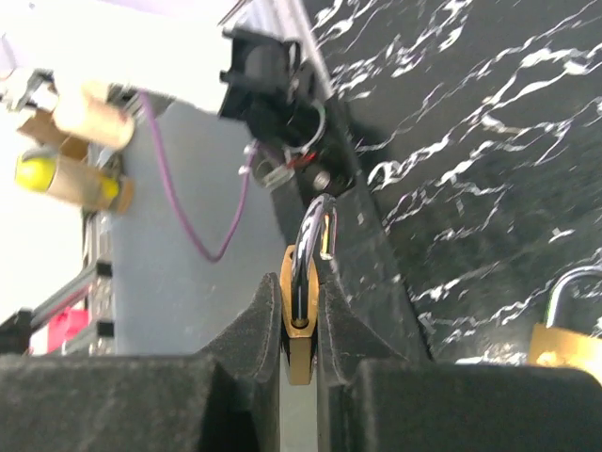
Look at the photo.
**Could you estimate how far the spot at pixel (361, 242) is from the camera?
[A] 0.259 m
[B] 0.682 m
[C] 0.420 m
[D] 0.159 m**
C

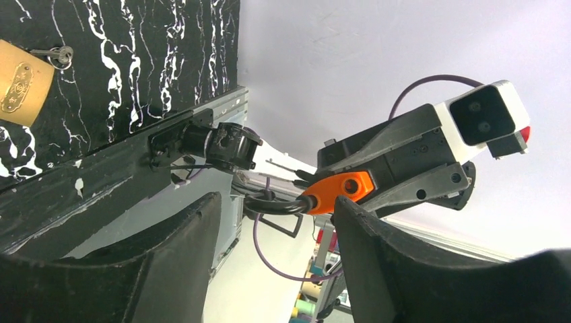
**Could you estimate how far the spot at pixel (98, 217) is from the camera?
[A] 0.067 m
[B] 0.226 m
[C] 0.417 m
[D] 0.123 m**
C

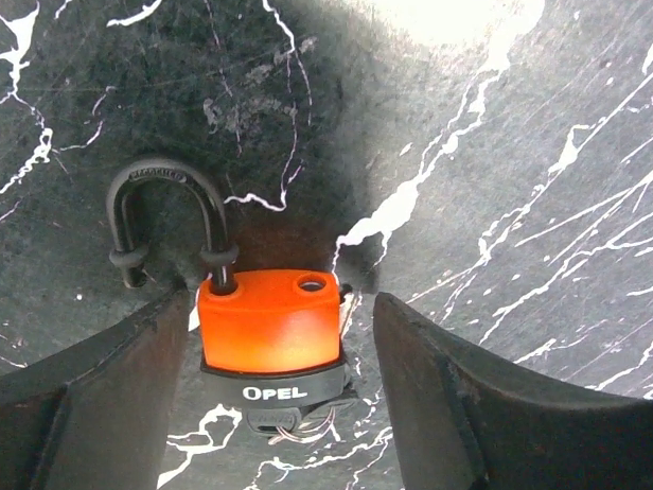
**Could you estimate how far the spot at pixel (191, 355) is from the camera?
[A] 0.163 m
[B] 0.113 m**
A

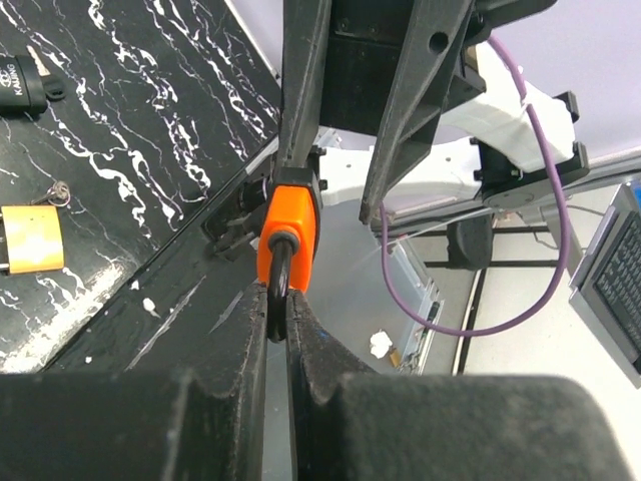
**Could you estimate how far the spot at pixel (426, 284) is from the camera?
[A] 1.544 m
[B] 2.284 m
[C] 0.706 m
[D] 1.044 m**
D

